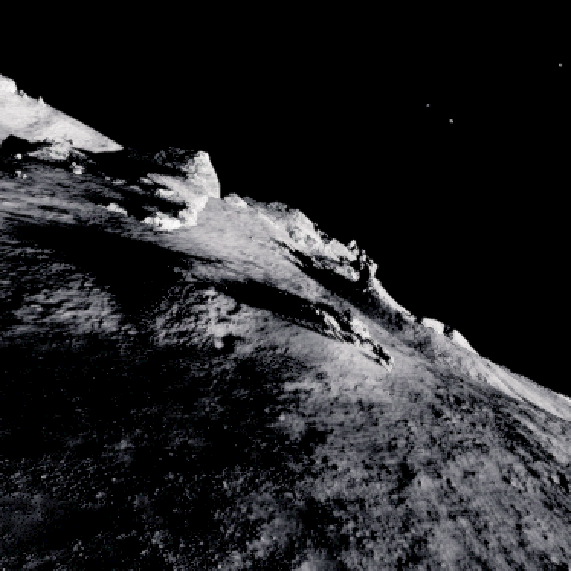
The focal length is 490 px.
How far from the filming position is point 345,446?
1411 centimetres

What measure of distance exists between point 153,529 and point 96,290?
1585 centimetres

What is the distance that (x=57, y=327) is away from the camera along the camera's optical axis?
1617 centimetres

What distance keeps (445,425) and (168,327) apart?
41.0 ft

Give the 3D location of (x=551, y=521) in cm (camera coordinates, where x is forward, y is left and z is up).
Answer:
(1435, -807, -718)

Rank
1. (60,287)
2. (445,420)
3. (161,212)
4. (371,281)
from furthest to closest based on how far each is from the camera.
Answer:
(371,281) > (161,212) > (445,420) > (60,287)

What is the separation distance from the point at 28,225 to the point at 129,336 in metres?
15.5

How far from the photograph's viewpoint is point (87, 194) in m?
46.4

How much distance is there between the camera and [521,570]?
10.2 metres

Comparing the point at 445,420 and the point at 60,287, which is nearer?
the point at 60,287

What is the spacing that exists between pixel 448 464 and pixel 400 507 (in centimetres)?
552

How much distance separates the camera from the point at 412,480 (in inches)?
522

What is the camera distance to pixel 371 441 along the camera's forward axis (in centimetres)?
1531

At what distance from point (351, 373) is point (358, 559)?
14635 millimetres

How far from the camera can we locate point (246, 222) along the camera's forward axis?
70.2m

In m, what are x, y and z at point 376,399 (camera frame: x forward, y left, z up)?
(20.68, -3.90, -4.96)

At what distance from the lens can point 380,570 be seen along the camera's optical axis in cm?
794

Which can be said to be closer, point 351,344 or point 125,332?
point 125,332

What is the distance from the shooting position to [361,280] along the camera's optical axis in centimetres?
6922

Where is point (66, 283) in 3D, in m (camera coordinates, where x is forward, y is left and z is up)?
(20.50, 9.22, 0.01)

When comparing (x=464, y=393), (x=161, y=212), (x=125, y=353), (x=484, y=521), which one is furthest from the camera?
(x=161, y=212)

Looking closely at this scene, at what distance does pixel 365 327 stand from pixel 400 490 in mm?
17736

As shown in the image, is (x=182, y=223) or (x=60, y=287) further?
(x=182, y=223)
